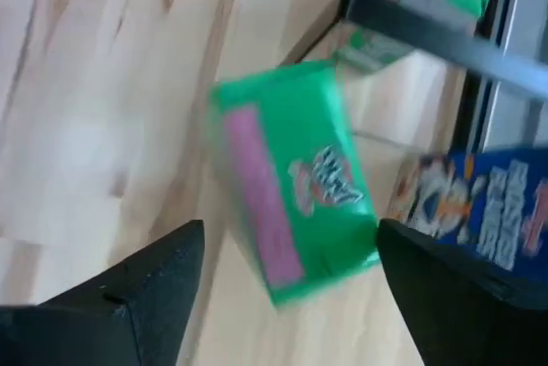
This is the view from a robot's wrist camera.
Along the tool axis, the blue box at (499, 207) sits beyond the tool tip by five centimetres.
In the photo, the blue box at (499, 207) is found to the right of the gripper.
